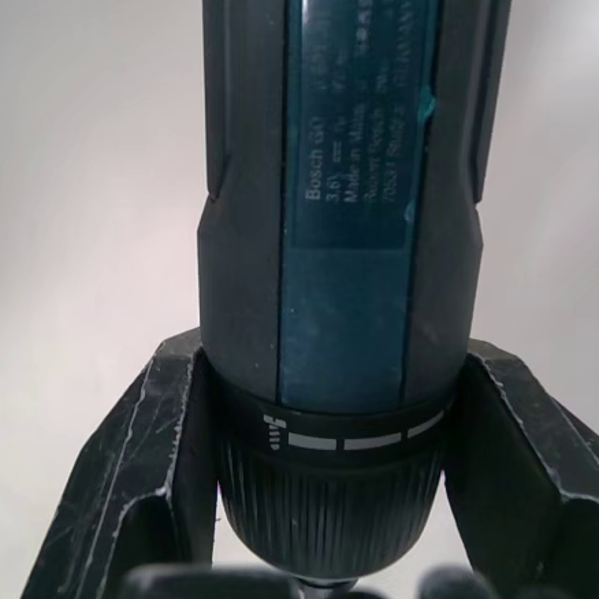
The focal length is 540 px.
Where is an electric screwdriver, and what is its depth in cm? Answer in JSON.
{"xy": [352, 67], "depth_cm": 5.7}
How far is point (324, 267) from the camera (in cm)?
6.1
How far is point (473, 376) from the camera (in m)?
0.075
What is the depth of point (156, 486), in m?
0.058
